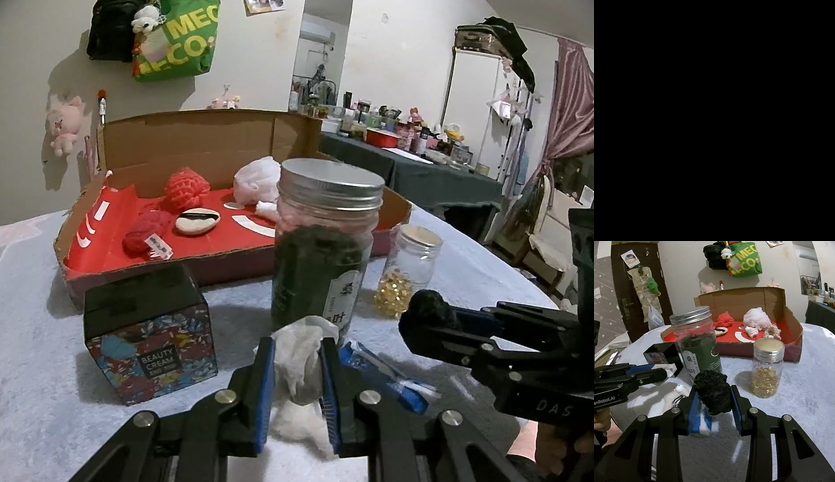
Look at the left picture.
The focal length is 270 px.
1. Report the depth value at the spot at (330, 118). I need it in centimeters.
137.7
2. From where the camera stands, is the spot at (422, 248) or the Beauty Cream box seen at (149, 333) closer?
Beauty Cream box seen at (149, 333)
3. I'd like the distance from the camera to the red floor seen at (225, 239). I need it in centimeters.
29.9
4. Give me the range from the camera to the blue-white packet seen at (389, 378). I need it in centimeters.
15.4
5. How far does the camera sit from the crumpled white cloth seen at (300, 361) (centimeters)?
10.7
6. How far is the blue-white packet seen at (389, 378) to the spot at (422, 248) (centimeters)?
10.2
7. Estimate the distance from the camera to the tall tea jar seen at (322, 244). I need it in centimeters.
13.5
